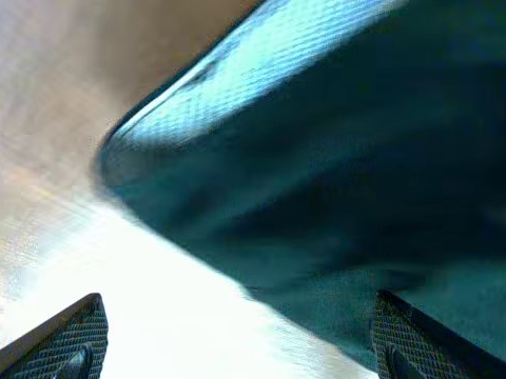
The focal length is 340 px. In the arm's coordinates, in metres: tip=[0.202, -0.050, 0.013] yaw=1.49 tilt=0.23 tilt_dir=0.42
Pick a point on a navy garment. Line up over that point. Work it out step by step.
Navy garment: at (384, 179)
Spot straight below the gripper: (230, 239)
Error right in the image ~ 0.047 m
Error up in the image ~ 0.023 m
Image right, in the arm's axes = (cos(yaw), sin(yaw)) = (cos(1.49), sin(1.49)) = (0.081, 0.997)
Image up, in the arm's axes = (-sin(yaw), cos(yaw)) = (-0.997, 0.081)
Move = error right * image right + error up * image up = 0.047 * (0.081, 0.997) + 0.023 * (-0.997, 0.081) = (-0.019, 0.049) m
Goal = tip + move = (0.202, -0.050) + (-0.019, 0.049) = (0.183, -0.001) m
Distance to move = sqrt((-0.019)**2 + 0.049**2) = 0.053 m
Lined up before the move (within 0.02 m)? 0.053 >= 0.02, so no
